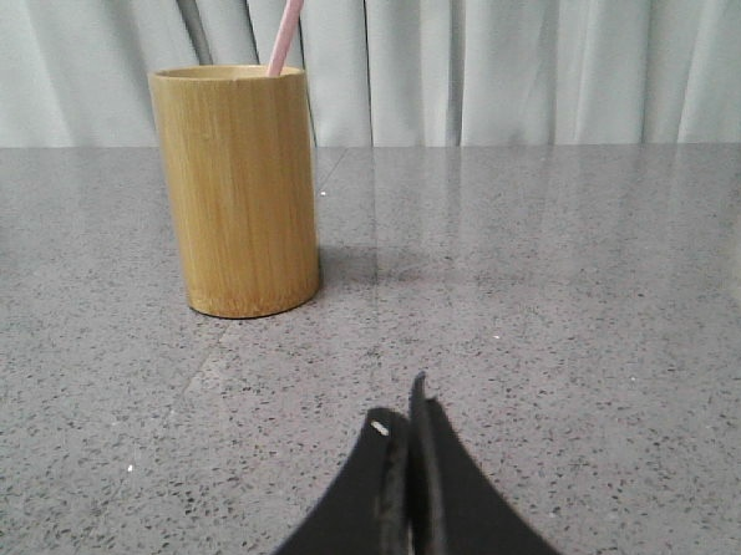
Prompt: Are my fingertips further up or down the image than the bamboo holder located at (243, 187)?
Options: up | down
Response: down

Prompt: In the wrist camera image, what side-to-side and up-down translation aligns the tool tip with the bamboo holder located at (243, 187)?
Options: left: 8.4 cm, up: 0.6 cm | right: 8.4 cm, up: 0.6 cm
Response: left: 8.4 cm, up: 0.6 cm

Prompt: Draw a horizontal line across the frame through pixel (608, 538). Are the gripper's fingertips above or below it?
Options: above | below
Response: above

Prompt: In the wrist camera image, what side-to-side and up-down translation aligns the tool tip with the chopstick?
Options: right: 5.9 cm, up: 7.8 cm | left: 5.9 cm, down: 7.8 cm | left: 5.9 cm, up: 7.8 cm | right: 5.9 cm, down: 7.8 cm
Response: left: 5.9 cm, up: 7.8 cm

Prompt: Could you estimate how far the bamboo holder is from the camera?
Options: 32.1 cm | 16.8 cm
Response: 32.1 cm

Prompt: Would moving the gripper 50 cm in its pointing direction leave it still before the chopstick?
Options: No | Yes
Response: No

